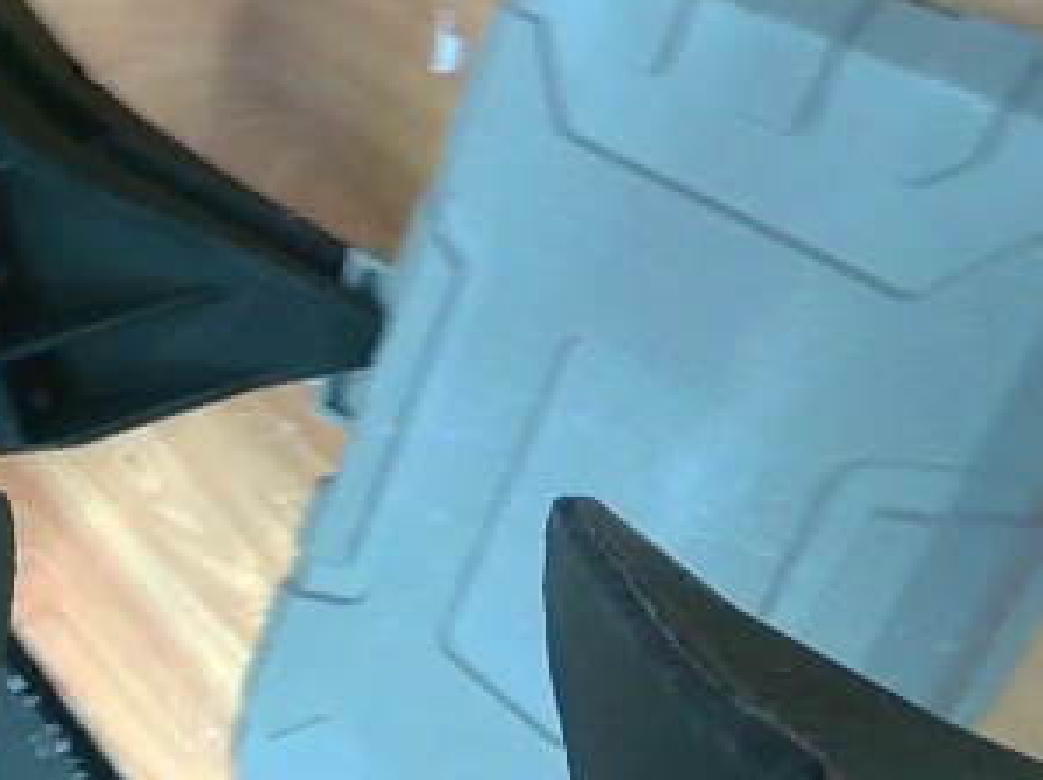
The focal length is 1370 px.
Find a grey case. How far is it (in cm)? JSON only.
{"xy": [799, 264], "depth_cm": 20.1}
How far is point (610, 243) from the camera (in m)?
0.22
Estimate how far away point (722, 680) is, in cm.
9.3
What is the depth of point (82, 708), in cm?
40.4
